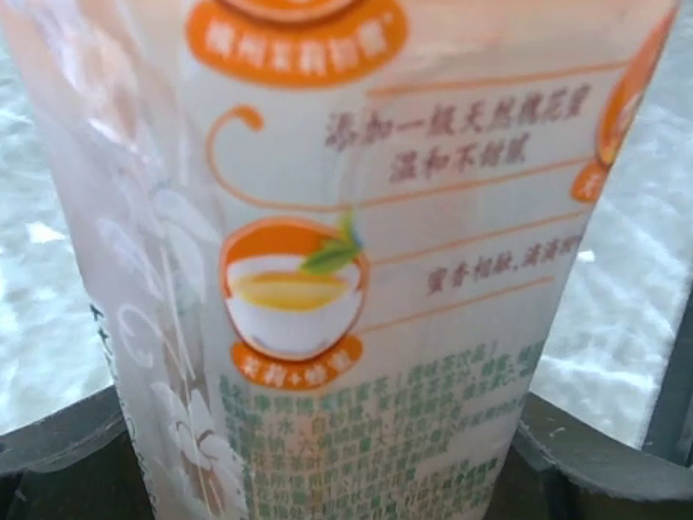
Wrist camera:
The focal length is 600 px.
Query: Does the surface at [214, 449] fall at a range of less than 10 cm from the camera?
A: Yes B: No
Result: A
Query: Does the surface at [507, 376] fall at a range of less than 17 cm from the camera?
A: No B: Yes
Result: B
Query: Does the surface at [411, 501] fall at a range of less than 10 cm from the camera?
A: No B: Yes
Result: B
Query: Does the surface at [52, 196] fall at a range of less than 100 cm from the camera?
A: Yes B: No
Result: A
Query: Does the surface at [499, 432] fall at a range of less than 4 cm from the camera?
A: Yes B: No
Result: B
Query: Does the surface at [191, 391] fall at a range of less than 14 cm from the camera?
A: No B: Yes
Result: B
